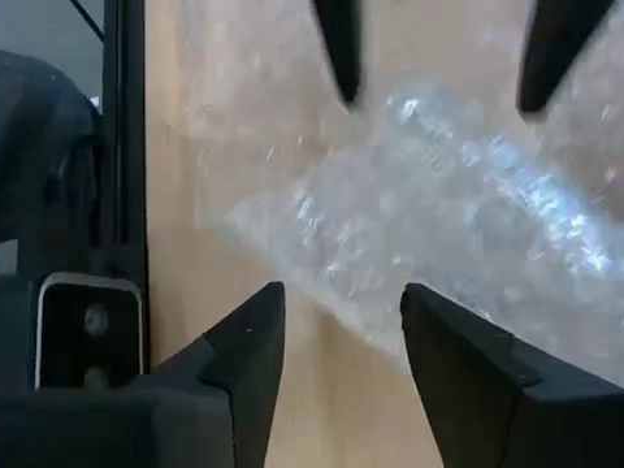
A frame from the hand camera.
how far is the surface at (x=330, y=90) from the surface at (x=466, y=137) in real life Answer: 5.3 cm
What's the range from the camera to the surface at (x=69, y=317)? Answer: 12.4 cm
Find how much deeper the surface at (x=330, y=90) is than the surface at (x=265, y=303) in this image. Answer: 7.3 cm
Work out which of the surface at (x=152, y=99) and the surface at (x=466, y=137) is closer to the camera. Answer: the surface at (x=466, y=137)
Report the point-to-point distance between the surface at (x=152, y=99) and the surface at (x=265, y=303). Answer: 12.4 cm
